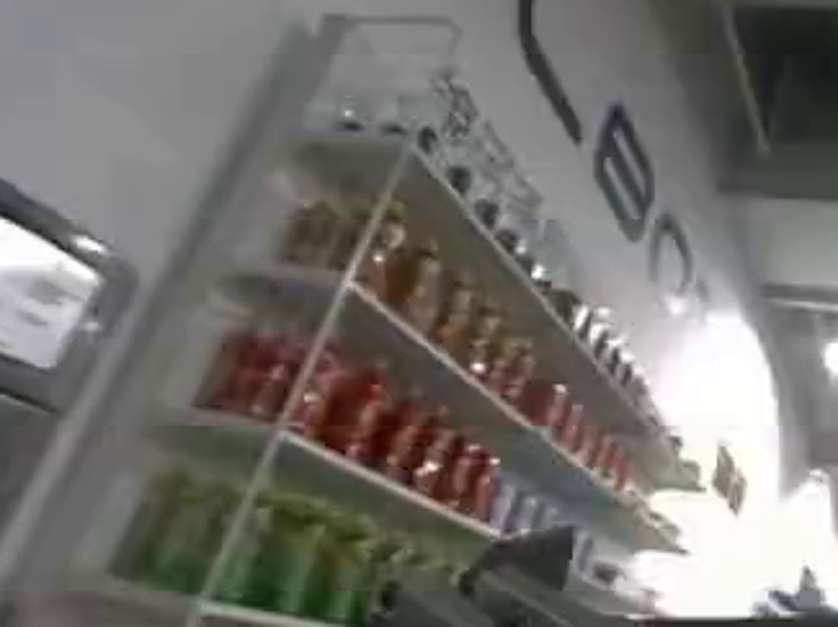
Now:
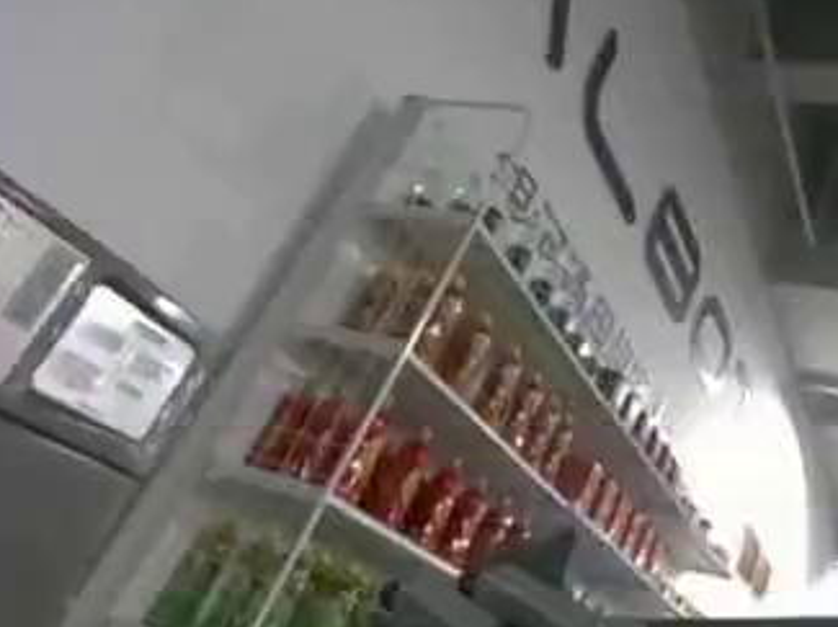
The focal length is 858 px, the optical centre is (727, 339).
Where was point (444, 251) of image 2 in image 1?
[379, 176]
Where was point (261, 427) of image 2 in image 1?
[206, 368]
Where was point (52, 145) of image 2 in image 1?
out of view
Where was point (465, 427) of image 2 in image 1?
[419, 355]
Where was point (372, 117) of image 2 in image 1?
[292, 38]
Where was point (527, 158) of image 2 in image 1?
[463, 78]
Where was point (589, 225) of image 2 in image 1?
[533, 145]
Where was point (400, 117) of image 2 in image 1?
[323, 37]
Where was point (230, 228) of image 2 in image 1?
[149, 163]
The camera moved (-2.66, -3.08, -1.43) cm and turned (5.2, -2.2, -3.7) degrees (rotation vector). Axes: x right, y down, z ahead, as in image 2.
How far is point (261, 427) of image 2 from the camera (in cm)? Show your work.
Match in image 1: (206, 368)
Lens distortion: small
Without the rotation = (206, 368) rotated by (-5.2, 2.2, 3.7) degrees = (244, 413)
Disparity in x = 244 - 261 = -17 px
Pixels from centre = 244 - 727 = -483 px
Depth = (focal length * move right - pixels from centre * move ahead) / disparity = (858 * (-2.66) - (-483) * (-1.43)) / (-17) = (-2282.28 - 690.69) / (-17) = -2972.97 / (-17) = 174.9 cm
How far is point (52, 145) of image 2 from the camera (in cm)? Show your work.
Match in image 1: out of view, so can't triangulate
Estimated depth ≈ 134.7 cm
